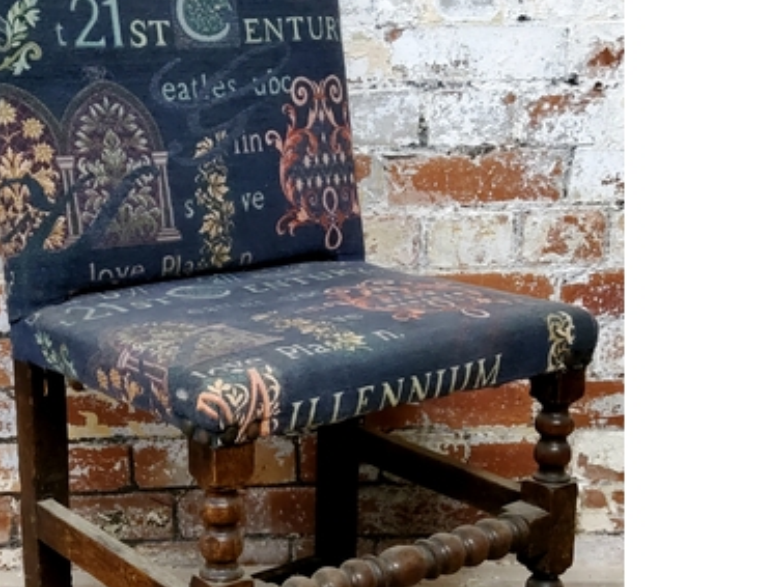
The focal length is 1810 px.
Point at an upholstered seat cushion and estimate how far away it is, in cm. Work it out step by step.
Pixel: (299, 345)
Edges: (17, 353), (594, 337)
Span in the image = sqrt((594 - 17)^2 + (353 - 337)^2) = 577 px
Actual span ≈ 57.6 cm
Distance = focal length * actual span / span in the image = 1810 * 57.6 / 577 = 180.7 cm
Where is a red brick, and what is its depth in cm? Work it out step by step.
Pixel: (476, 177)
Edges: (388, 181), (563, 175)
Span in the image = sqrt((563 - 388)^2 + (181 - 175)^2) = 175 px
Actual span ≈ 22.0 cm
Distance = focal length * actual span / span in the image = 1810 * 22.0 / 175 = 227.5 cm
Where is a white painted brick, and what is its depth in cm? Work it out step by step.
Pixel: (482, 52)
Edges: (393, 52), (565, 52)
Span in the image = 565 - 393 = 172 px
Actual span ≈ 21.4 cm
Distance = focal length * actual span / span in the image = 1810 * 21.4 / 172 = 225.2 cm
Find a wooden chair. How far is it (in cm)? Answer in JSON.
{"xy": [222, 287], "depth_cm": 197.6}
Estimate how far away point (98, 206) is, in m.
1.945
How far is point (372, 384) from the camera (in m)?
1.760
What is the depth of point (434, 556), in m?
1.913
